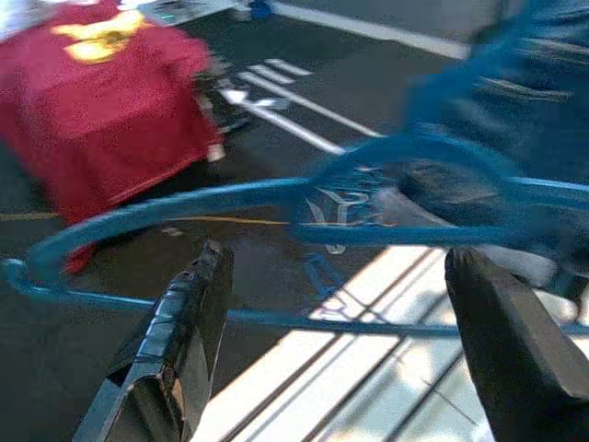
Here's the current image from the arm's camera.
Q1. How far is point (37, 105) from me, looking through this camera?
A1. I'd estimate 102.9 centimetres.

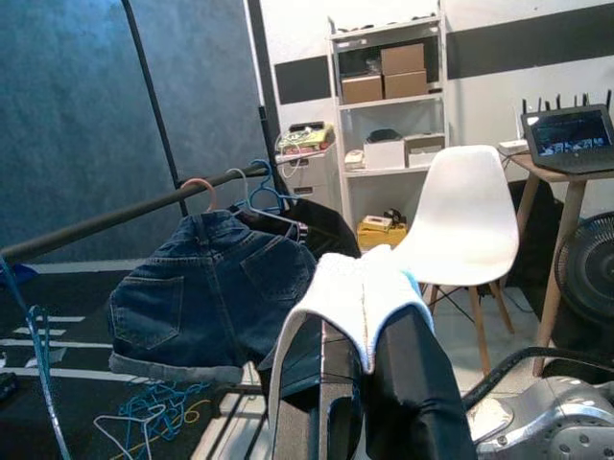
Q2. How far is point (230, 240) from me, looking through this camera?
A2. I'd estimate 70.4 centimetres.

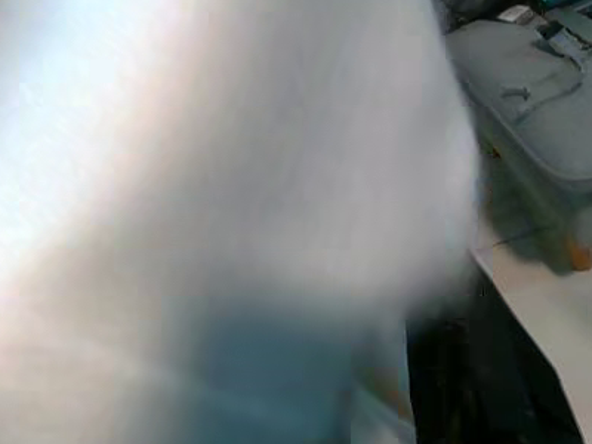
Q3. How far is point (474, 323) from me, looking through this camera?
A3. I'd estimate 7.3 centimetres.

